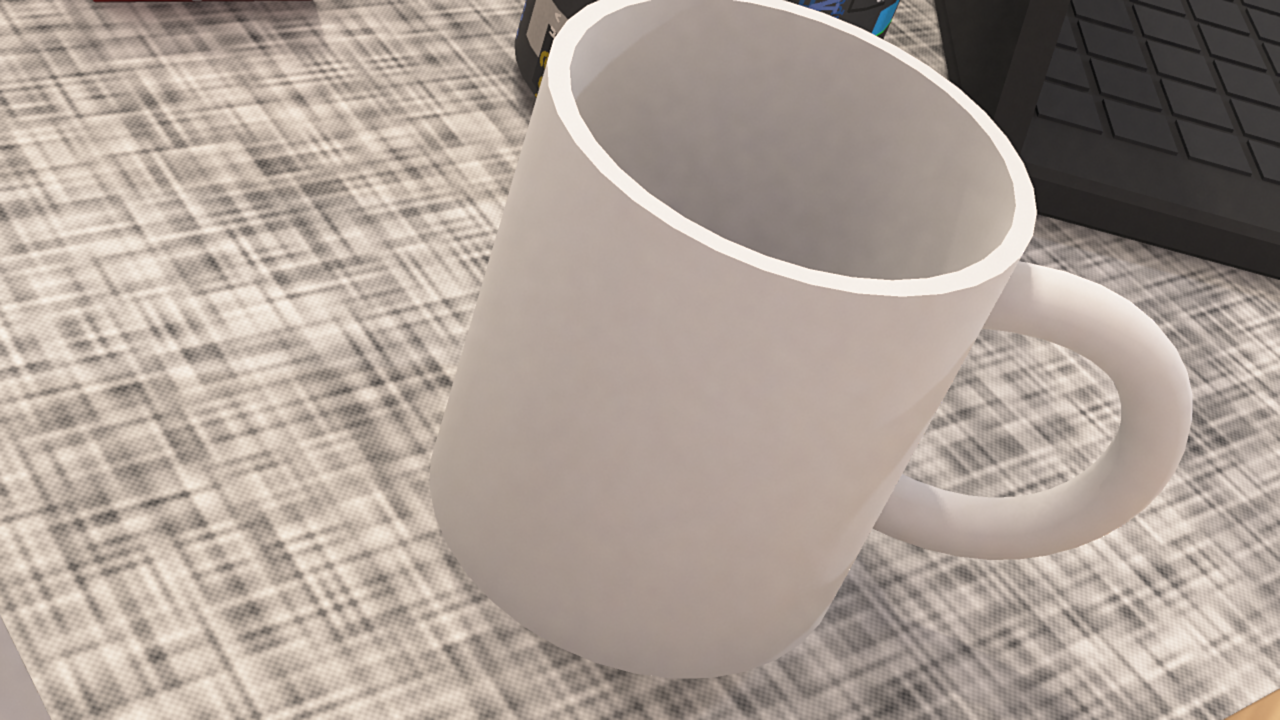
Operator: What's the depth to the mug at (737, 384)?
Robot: 0.22 m
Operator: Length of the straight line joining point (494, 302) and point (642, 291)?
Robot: 0.03 m
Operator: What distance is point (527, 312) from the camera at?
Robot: 0.23 m
